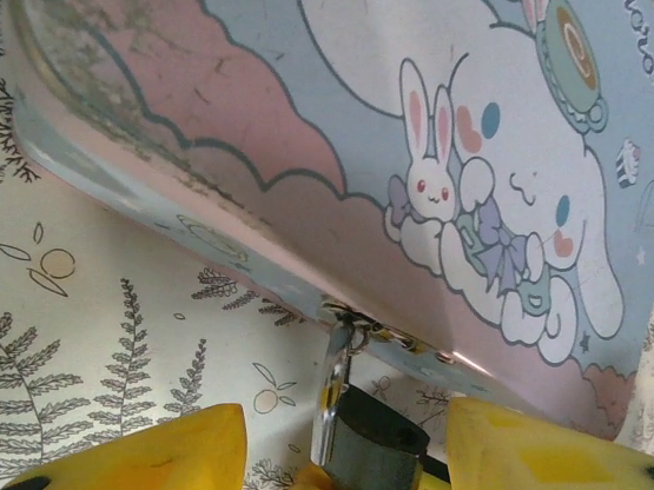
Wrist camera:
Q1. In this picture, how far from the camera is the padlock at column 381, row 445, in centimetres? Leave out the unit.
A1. 11.3

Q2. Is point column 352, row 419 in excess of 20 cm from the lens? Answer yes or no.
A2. no

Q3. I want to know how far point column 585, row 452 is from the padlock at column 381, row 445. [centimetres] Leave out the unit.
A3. 5.6

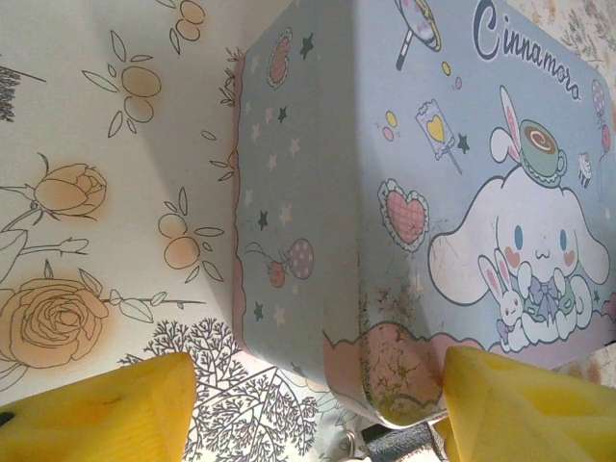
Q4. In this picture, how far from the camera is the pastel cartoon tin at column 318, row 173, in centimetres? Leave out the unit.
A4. 9.7

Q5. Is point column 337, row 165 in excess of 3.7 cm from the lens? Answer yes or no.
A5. yes

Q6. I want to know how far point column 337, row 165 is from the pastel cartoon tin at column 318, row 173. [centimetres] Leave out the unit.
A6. 0.8

